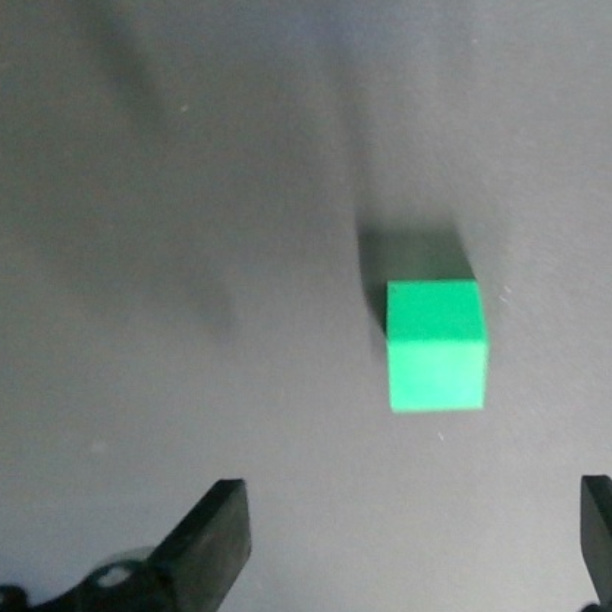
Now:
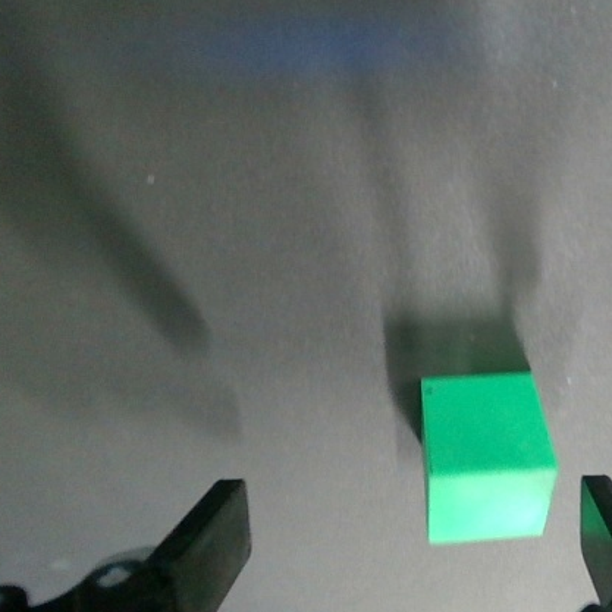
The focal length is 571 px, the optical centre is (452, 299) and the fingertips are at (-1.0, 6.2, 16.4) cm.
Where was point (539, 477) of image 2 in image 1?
[475, 349]
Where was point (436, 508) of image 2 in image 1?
[396, 378]
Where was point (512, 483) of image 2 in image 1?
[455, 354]
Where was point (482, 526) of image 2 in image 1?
[433, 396]
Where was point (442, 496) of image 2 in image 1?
[400, 367]
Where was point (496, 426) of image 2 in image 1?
[446, 319]
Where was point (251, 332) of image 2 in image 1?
[252, 240]
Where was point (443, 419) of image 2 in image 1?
[404, 313]
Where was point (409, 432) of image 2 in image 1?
[377, 329]
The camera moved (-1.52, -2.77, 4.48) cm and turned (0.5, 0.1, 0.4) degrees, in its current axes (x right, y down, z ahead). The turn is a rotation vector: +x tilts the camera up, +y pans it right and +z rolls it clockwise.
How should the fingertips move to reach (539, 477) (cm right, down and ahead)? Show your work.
In image 1: (475, 349)
Lens distortion: small
Without the rotation = (475, 349) rotated by (-0.5, -0.1, -0.4) degrees = (474, 354)
Parallax in y = 354 - 477 = -123 px
Pixels from centre = 354 - 299 = 55 px
Depth = (focal length * move down - pixels from centre * move ahead) / parallax = (571 * (-2.77) - 55 * 4.48) / (-123) = (-1581.67 - 246.4) / (-123) = -1828.07 / (-123) = 14.9 cm
Right of the camera = (x - centre x) * depth / focal length = (539 - 452) * 14.9 / 571 = 2.3 cm
Down from the camera = (y - centre y) * depth / focal length = (477 - 299) * 14.9 / 571 = 4.6 cm
From the fingertips = (right, down, depth) - fingertips = (2.3, 4.6, 14.9) - (-1.0, 6.2, 16.4) = (3.3, -1.6, -1.5) cm
Between the fingers? maybe
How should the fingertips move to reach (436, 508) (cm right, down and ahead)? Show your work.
In image 1: (396, 378)
Lens distortion: small
Without the rotation = (396, 378) rotated by (-0.5, -0.1, -0.4) degrees = (395, 383)
Parallax in y = 383 - 508 = -125 px
Pixels from centre = 383 - 299 = 84 px
Depth = (focal length * move down - pixels from centre * move ahead) / parallax = (571 * (-2.77) - 84 * 4.48) / (-125) = (-1581.67 - 376.32) / (-125) = -1957.99 / (-125) = 15.7 cm
Right of the camera = (x - centre x) * depth / focal length = (436 - 452) * 15.7 / 571 = -0.4 cm
Down from the camera = (y - centre y) * depth / focal length = (508 - 299) * 15.7 / 571 = 5.7 cm
From the fingertips = (right, down, depth) - fingertips = (-0.4, 5.7, 15.7) - (-1.0, 6.2, 16.4) = (0.6, -0.5, -0.7) cm
Between the fingers? yes
